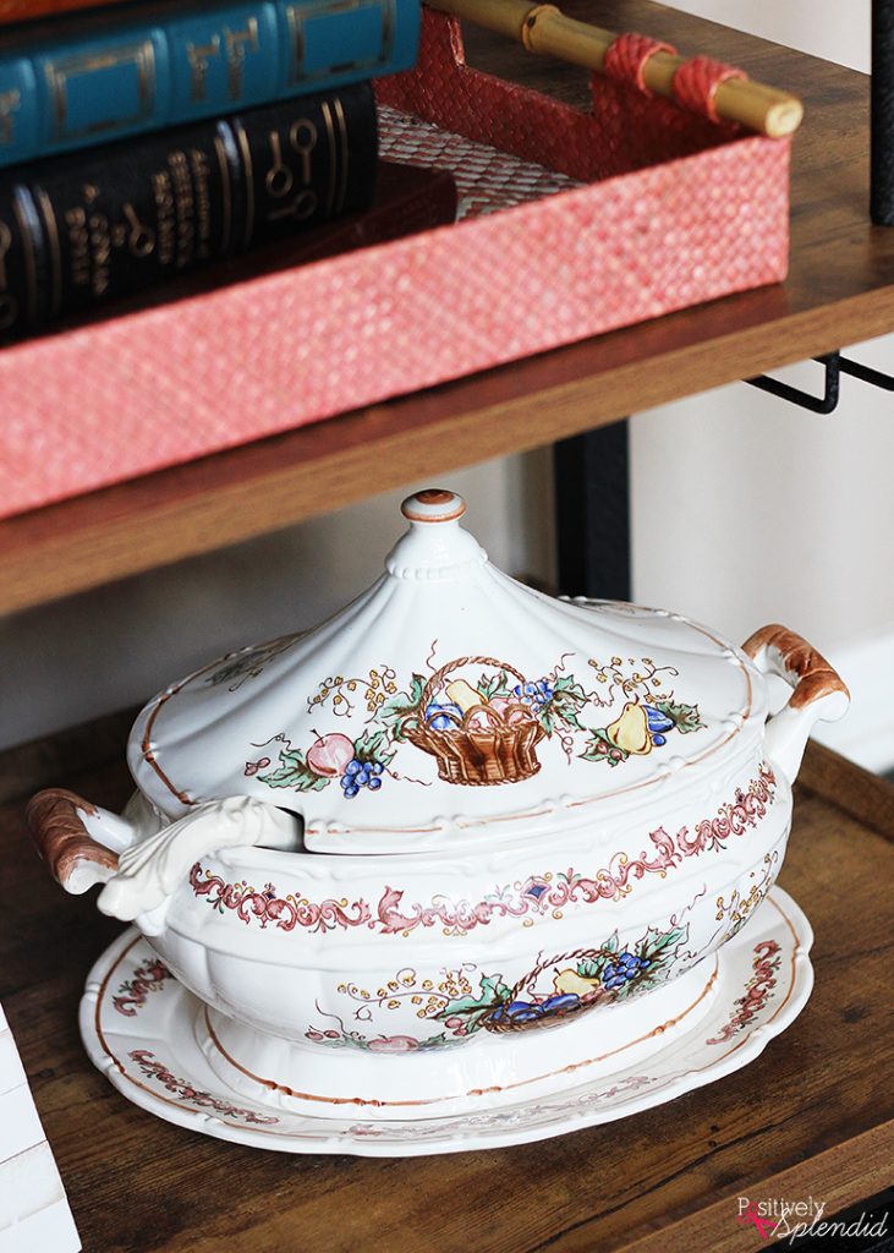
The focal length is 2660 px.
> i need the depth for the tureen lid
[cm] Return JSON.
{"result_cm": 109.6}
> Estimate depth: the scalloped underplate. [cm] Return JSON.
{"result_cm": 116.2}
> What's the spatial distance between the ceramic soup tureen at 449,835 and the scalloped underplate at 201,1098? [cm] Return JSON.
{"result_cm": 19.0}
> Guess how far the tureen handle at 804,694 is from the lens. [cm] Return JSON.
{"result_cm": 117.1}
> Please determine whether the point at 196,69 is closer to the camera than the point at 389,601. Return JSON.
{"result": true}
